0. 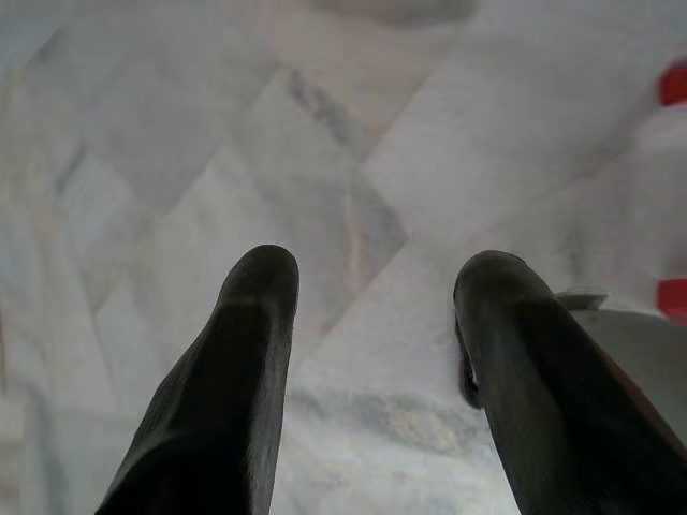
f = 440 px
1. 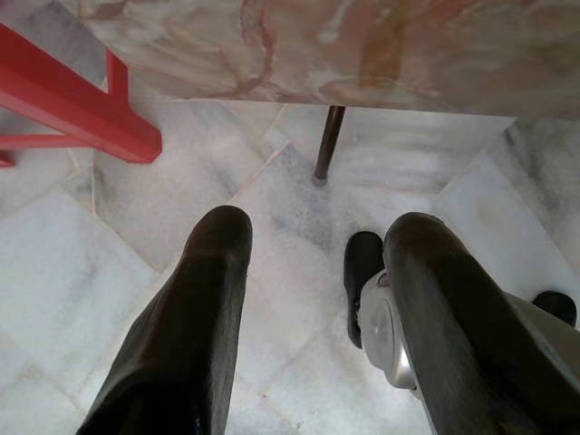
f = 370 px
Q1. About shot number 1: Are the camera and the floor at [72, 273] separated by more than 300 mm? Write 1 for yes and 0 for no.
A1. 1

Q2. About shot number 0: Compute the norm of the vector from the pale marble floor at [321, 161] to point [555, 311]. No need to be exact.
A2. about 617 mm

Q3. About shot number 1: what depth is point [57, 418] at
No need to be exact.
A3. about 681 mm

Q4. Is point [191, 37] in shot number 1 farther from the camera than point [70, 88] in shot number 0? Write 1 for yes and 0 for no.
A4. 0

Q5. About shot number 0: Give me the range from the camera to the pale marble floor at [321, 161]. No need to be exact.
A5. about 669 mm

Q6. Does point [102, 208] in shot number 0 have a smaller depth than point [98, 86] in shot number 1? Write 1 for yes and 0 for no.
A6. 0

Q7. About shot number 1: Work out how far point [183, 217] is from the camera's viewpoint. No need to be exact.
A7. about 669 mm

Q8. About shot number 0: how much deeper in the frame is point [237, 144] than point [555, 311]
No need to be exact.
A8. about 639 mm

